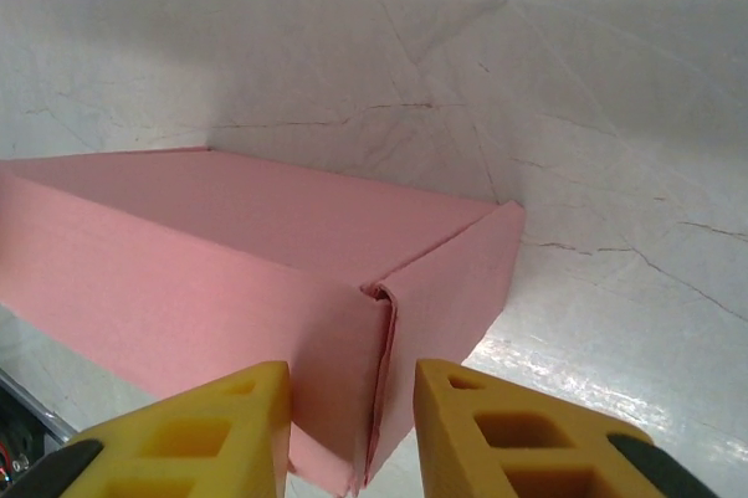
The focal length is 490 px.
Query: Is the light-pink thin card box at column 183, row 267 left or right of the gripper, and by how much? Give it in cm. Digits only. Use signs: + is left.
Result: +3.7
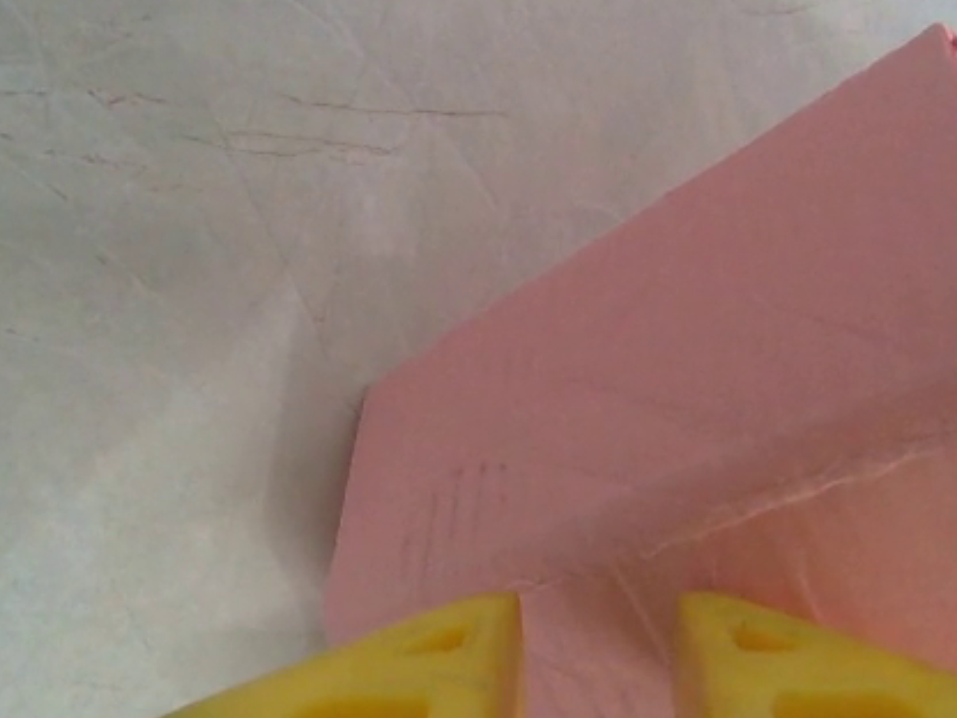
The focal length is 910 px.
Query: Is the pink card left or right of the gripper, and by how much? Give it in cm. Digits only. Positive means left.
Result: -1.8
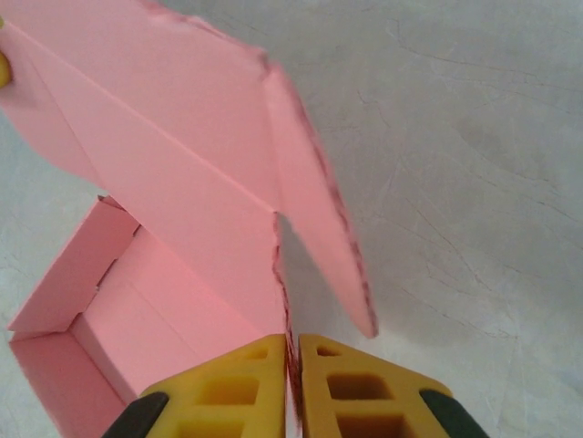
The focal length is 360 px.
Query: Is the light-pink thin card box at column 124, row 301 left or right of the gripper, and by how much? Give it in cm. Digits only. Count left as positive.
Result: +11.3
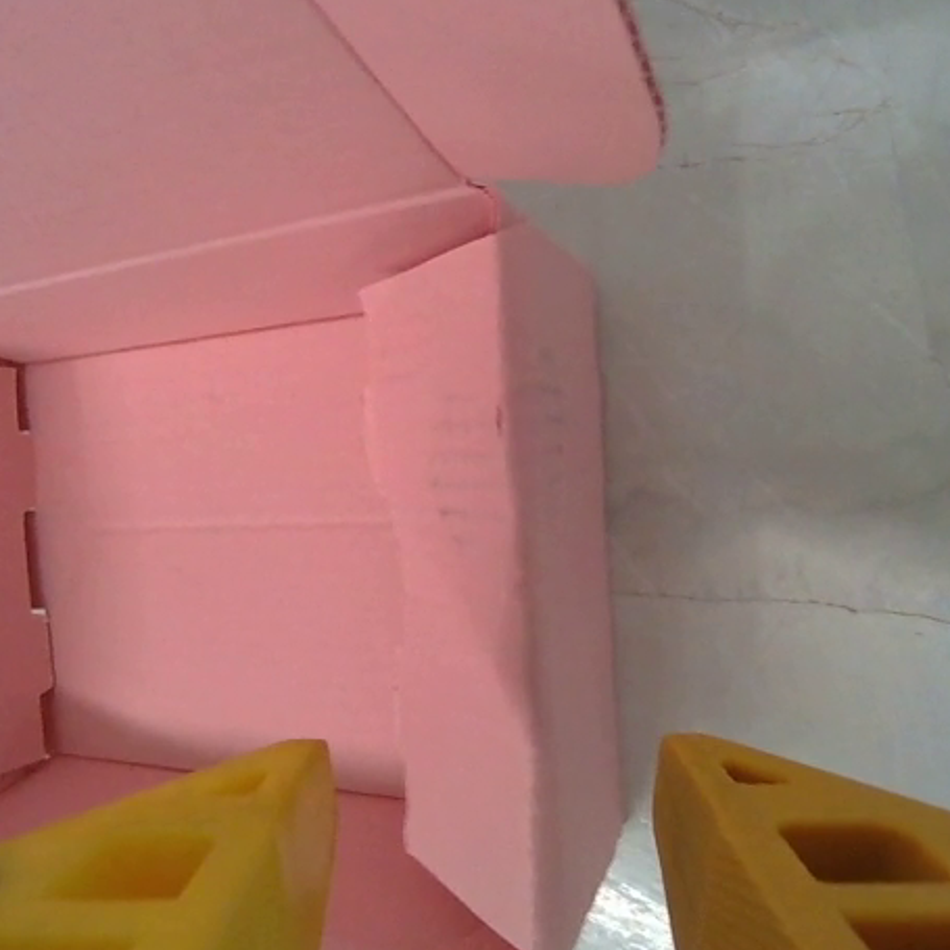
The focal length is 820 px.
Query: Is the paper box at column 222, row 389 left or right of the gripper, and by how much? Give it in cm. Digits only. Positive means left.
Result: +5.9
